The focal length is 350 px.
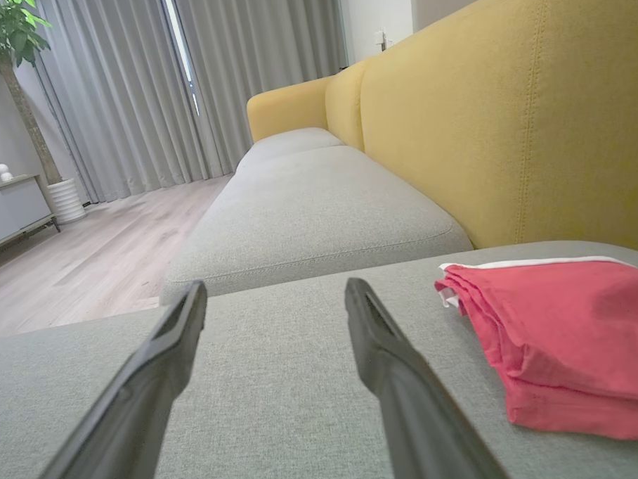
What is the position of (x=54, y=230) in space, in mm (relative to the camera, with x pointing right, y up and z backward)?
(-2232, 88, -2656)

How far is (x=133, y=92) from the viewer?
10.494 feet

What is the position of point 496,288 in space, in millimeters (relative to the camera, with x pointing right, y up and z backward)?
(122, -35, -255)

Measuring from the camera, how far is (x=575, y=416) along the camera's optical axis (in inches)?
7.64

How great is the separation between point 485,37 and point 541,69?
11.8 cm

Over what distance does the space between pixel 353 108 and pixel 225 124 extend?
7.175ft

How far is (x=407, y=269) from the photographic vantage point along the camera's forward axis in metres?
0.43

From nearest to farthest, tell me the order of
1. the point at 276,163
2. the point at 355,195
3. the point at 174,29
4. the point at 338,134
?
1. the point at 355,195
2. the point at 276,163
3. the point at 338,134
4. the point at 174,29

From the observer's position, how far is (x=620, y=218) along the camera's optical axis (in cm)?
53.3

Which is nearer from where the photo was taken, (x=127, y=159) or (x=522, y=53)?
(x=522, y=53)

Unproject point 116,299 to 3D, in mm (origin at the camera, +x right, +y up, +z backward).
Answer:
(-804, -239, -1277)

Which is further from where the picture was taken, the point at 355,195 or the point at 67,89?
the point at 67,89

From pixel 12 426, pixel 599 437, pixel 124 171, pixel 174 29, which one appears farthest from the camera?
pixel 124 171

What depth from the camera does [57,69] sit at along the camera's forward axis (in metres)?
3.04

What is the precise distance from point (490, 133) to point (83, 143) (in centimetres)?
388.7

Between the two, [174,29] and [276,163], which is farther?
[174,29]

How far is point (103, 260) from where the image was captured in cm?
172.5

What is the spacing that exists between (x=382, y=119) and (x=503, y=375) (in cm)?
106.3

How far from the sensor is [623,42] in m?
0.45

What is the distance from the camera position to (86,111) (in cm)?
319.2

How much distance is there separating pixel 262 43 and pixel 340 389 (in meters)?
3.53

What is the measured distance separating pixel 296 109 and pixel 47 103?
2.55m

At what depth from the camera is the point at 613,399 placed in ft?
0.63
